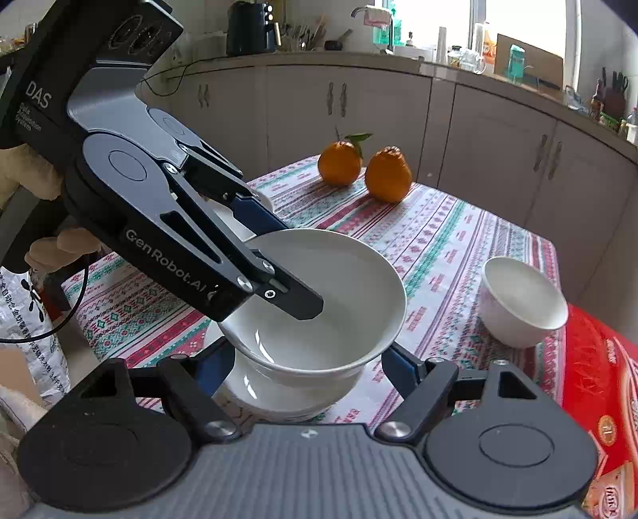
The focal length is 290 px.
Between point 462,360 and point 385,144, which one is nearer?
point 462,360

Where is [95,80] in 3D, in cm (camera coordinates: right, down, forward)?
(-8.8, -8.0, 7.9)

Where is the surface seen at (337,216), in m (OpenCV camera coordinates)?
(0.044, -0.086, 0.440)

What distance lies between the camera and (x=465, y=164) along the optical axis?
918mm

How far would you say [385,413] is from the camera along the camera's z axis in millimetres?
209

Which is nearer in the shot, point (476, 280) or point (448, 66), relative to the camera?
point (476, 280)

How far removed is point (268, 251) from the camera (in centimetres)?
18.5

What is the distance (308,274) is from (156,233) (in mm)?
113

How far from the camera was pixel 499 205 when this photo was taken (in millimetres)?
916

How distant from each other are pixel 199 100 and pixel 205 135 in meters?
0.226

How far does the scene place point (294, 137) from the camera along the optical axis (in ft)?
4.138

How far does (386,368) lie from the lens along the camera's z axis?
125 millimetres

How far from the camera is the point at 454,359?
0.248 metres

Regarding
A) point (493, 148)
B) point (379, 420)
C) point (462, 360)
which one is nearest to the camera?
point (379, 420)

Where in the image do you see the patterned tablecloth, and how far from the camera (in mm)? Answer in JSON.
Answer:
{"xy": [439, 248], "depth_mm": 390}

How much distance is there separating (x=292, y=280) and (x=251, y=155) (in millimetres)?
1486

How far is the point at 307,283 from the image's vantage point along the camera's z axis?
0.187m

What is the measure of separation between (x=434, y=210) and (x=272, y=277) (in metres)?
0.430
